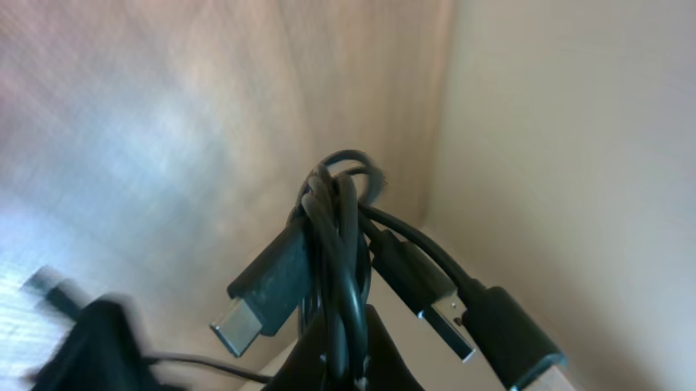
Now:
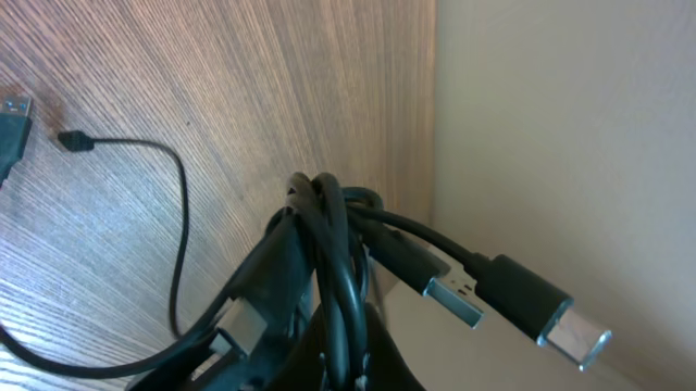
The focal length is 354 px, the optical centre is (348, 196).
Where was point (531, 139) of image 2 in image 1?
[529, 151]
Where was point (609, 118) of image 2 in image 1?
[600, 148]
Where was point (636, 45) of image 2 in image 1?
[633, 91]
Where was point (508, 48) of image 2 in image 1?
[518, 67]
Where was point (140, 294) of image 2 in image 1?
[165, 270]
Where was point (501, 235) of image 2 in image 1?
[492, 226]
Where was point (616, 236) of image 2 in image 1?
[592, 246]
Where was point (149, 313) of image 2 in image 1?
[172, 284]
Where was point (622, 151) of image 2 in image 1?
[607, 178]
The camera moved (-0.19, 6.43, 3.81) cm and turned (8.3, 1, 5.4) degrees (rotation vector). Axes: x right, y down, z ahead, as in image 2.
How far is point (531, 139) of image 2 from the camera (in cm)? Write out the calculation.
In image 1: (529, 151)
Lens distortion: small
Corrected for the turn = (529, 151) rotated by (-8.3, -1, -5.4) degrees = (517, 186)
Disparity in y = 186 - 139 = 47 px
Pixels from centre = 186 - 196 = -10 px
Depth = (focal length * move down - pixels from centre * move ahead) / disparity = (354 * 6.43 - (-10) * 3.81) / 47 = (2276.22 - (-38.1)) / 47 = 2314.32 / 47 = 49.2 cm
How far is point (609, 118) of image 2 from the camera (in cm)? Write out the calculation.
In image 1: (600, 148)
Lens distortion: small
Corrected for the turn = (600, 148) rotated by (-8.3, -1, -5.4) degrees = (584, 177)
Disparity in y = 177 - 118 = 59 px
Pixels from centre = 177 - 196 = -19 px
Depth = (focal length * move down - pixels from centre * move ahead) / disparity = (354 * 6.43 - (-19) * 3.81) / 59 = (2276.22 - (-72.39)) / 59 = 2348.61 / 59 = 39.8 cm
